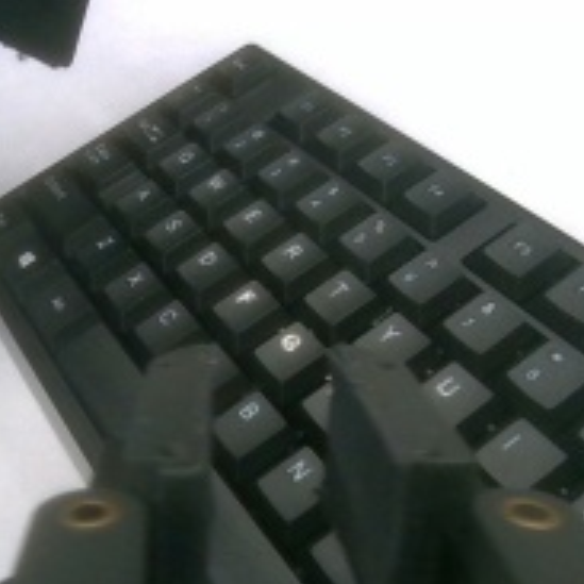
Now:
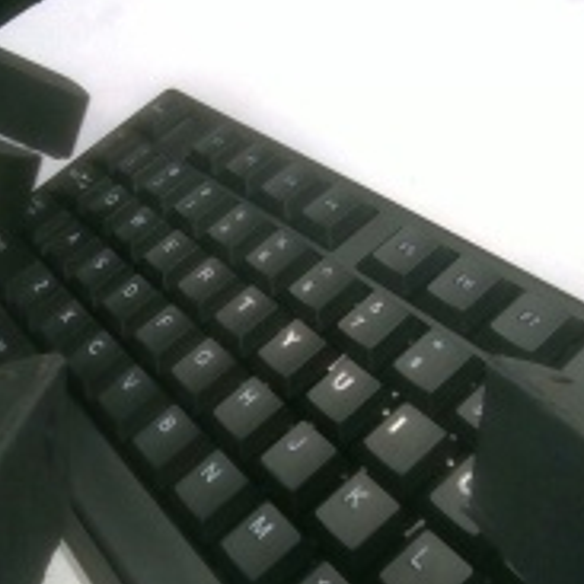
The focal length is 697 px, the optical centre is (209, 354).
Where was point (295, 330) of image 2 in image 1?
[395, 323]
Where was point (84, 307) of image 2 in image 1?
[154, 273]
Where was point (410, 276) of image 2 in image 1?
[524, 279]
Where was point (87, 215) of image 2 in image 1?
[158, 171]
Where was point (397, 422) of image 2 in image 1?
[511, 439]
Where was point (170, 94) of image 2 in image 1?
[252, 49]
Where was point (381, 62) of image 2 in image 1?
[477, 42]
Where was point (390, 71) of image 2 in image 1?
[488, 53]
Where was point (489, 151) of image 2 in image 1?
out of view
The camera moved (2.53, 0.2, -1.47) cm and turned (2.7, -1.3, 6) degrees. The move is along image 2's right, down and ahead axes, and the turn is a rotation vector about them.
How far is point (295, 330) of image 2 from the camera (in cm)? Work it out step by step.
Match in image 1: (395, 323)
Lens distortion: small
Corrected for the turn = (395, 323) rotated by (-2.7, 1.3, -6) degrees = (409, 336)
Parallax in x = 409 - 295 = 114 px
Pixels from centre = 409 - 209 = 200 px
Depth = (focal length × move right - pixels from centre × move ahead) / parallax = (697 × 2.53 - 200 × (-1.47)) / 114 = (1763.41 - (-294)) / 114 = 2057.41 / 114 = 18.0 cm
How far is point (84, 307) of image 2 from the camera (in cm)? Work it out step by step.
Match in image 1: (154, 273)
Lens distortion: small
Corrected for the turn = (154, 273) rotated by (-2.7, 1.3, -6) degrees = (164, 312)
Parallax in x = 164 - 84 = 80 px
Pixels from centre = 164 - 209 = -45 px
Depth = (focal length × move right - pixels from centre × move ahead) / parallax = (697 × 2.53 - (-45) × (-1.47)) / 80 = (1763.41 - 66.15) / 80 = 1697.26 / 80 = 21.2 cm
